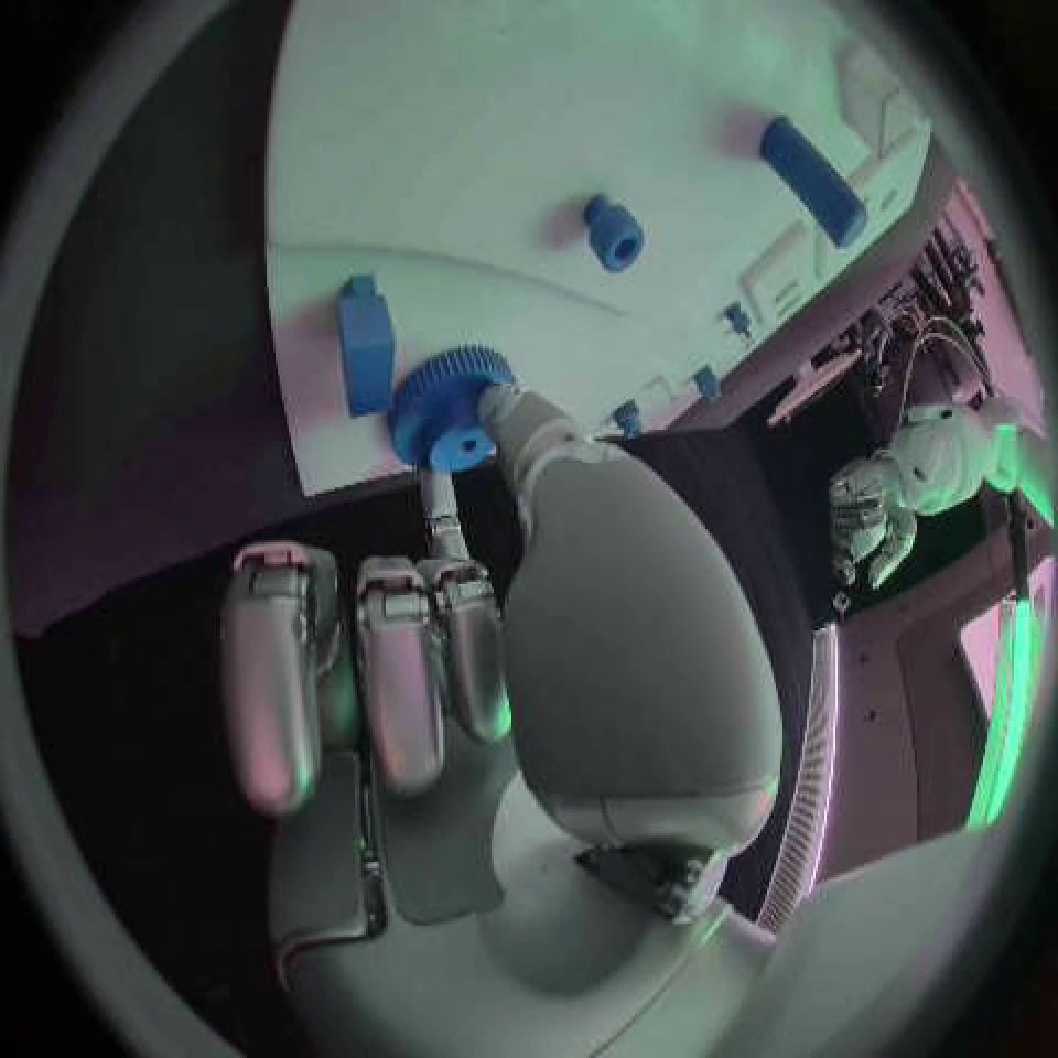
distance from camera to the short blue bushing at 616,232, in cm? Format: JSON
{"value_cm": 5.7}
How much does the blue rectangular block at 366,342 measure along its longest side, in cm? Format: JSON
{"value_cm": 3.1}
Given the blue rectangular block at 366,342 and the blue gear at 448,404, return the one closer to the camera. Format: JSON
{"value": "blue rectangular block"}
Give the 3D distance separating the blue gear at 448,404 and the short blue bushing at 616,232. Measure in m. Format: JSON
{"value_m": 0.078}
